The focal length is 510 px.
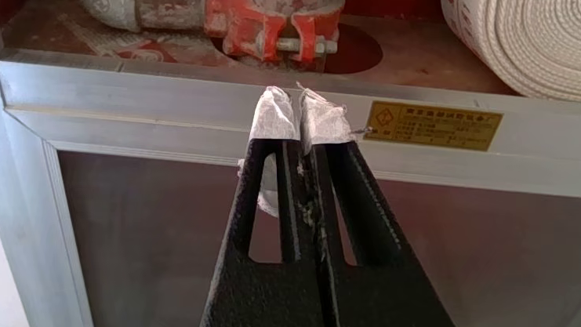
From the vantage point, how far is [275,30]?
1.142ft

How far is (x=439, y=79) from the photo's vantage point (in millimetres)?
382

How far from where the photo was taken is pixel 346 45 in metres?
0.412

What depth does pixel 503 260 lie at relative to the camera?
454 mm

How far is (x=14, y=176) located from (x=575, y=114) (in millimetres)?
412

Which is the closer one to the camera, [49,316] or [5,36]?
[5,36]

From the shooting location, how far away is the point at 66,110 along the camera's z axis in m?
0.348

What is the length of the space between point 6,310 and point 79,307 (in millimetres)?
519

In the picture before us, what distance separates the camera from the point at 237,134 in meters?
0.355

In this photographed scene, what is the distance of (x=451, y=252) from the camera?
1.469 ft

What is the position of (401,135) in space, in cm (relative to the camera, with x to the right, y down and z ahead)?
(7.5, -2.0, 36.0)

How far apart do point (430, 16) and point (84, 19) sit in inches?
11.85

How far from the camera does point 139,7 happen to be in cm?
37.4

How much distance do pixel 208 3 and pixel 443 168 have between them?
211 millimetres

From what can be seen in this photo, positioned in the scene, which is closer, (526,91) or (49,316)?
(526,91)

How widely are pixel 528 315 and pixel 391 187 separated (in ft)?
0.740

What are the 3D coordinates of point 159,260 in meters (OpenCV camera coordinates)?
(-0.118, 0.087, 0.455)

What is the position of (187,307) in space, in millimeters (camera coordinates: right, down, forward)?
(-102, 140, 503)

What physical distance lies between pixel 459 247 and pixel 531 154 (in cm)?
11.0

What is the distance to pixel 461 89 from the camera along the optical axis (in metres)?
0.374

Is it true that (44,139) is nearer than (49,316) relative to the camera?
Yes
